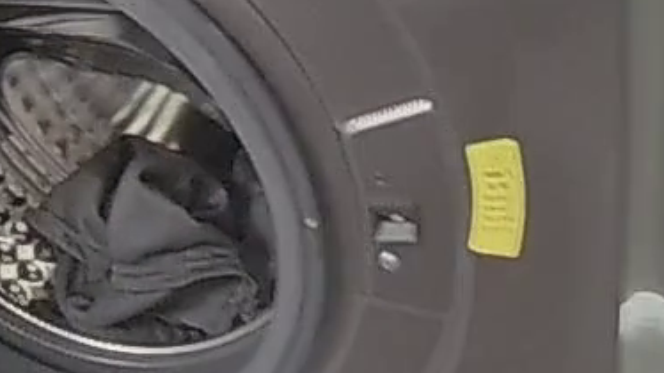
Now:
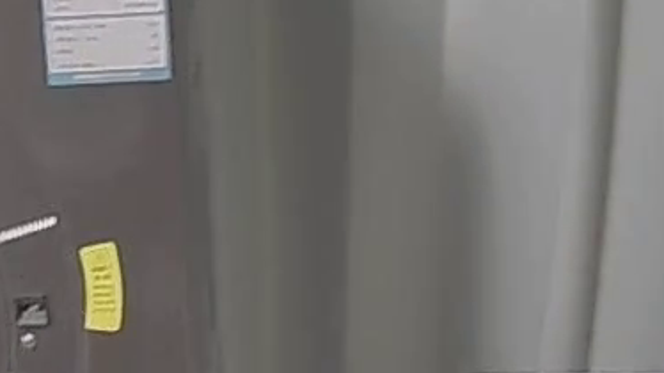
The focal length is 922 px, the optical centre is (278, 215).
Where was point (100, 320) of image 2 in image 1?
[491, 240]
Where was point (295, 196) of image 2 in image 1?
out of view
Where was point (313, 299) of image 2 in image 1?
out of view
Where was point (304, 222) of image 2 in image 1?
out of view
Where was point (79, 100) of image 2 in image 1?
out of view
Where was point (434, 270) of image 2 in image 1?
out of view
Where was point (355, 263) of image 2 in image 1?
out of view
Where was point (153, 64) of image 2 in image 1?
out of view
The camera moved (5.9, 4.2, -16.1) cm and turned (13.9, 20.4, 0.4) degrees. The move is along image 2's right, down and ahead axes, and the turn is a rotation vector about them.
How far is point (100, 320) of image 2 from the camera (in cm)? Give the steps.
In image 1: (491, 240)
Lens distortion: small
Without the rotation = (491, 240) rotated by (-13.9, -20.4, -0.4) degrees = (159, 469)
Disparity in y = 469 - 320 = 149 px
Pixels from centre = 469 - 215 = 254 px
Depth = (focal length · move down - pixels from centre · move ahead) / disparity = (922 · 4.2 - 254 · (-16.1)) / 149 = (3872.4 - (-4089.4)) / 149 = 7961.8 / 149 = 53.4 cm
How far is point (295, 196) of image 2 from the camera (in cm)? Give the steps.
In image 1: out of view, so can't triangulate
Depth ≈ 105.6 cm
